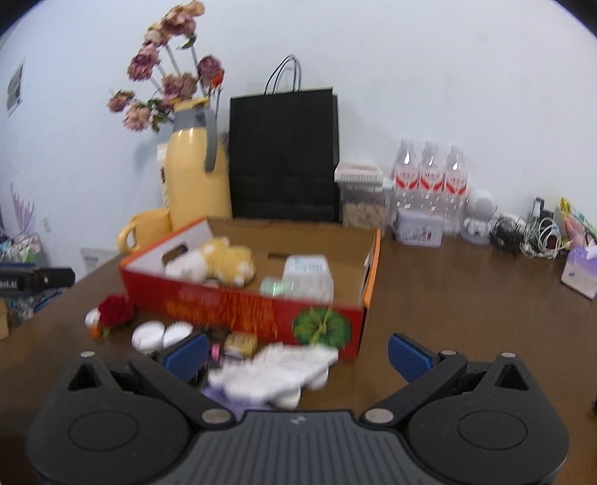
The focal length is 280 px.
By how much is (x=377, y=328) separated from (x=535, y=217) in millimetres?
608

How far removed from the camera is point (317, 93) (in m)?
0.499

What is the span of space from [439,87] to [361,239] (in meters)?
0.470

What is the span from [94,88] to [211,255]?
1033 mm

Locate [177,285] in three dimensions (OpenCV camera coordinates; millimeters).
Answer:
(-140, 19, 297)

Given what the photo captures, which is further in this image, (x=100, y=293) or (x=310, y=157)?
(x=310, y=157)

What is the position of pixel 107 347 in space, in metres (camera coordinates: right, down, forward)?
(-0.243, 0.099, 0.281)

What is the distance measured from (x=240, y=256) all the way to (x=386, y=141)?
473 millimetres

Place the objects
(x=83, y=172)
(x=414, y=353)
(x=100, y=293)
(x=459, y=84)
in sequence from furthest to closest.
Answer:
(x=83, y=172), (x=459, y=84), (x=100, y=293), (x=414, y=353)

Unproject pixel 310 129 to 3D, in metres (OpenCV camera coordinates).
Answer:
(0.024, -0.297, 0.541)

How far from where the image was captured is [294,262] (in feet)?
1.275

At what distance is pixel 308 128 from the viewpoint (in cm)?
54.2

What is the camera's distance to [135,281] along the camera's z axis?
324mm

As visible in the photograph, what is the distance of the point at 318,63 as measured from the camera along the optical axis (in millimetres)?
560

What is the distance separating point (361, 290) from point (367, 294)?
13.3 centimetres

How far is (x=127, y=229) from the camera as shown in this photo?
50.1cm

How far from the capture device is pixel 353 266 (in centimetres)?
46.7

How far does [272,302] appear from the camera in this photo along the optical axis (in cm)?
26.3

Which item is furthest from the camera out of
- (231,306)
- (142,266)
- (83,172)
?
(83,172)

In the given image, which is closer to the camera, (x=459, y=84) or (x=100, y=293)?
(x=100, y=293)

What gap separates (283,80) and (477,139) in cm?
51.7

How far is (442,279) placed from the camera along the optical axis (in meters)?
0.425

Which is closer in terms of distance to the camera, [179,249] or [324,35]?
[179,249]
